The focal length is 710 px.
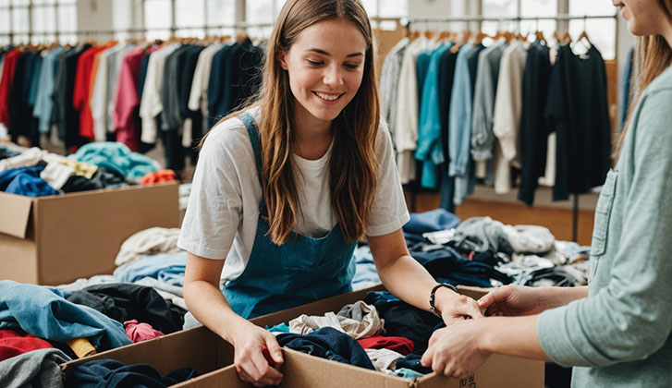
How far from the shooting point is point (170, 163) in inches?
233

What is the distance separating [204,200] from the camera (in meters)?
1.57

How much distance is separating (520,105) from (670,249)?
358 cm

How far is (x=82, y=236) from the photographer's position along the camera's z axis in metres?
2.99

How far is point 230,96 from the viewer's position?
17.6 ft

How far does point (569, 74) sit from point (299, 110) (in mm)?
2967

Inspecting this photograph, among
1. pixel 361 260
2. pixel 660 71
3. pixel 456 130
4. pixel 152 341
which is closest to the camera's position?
pixel 660 71

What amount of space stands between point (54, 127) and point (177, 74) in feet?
7.72

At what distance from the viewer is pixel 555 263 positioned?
263 centimetres

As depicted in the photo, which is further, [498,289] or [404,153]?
[404,153]

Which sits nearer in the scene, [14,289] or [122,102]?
[14,289]

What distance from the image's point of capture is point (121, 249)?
2.97 m

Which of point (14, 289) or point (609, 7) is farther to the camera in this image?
point (609, 7)

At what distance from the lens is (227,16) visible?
282 inches

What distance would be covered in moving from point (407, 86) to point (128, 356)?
3536mm

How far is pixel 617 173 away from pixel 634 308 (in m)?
0.22

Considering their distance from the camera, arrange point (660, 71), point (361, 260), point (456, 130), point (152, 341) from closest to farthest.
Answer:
point (660, 71), point (152, 341), point (361, 260), point (456, 130)

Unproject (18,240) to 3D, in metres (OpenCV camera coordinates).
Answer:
(-1.29, 0.19, 2.89)

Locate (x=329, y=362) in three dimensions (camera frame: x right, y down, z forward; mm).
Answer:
(-11, 295, 1245)

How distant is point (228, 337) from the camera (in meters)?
1.42

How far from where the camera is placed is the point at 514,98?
4.37 metres

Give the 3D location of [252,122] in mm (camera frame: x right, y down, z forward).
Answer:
(-194, -167, 1660)

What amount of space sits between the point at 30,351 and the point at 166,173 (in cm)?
213
